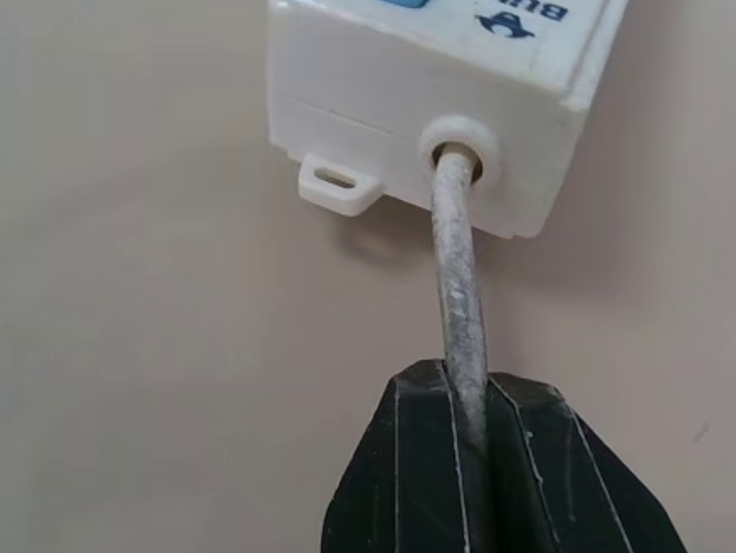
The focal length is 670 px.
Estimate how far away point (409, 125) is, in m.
0.12
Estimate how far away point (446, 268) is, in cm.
10.1
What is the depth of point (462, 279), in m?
0.10
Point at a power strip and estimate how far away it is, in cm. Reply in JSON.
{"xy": [431, 34], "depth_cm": 10.9}
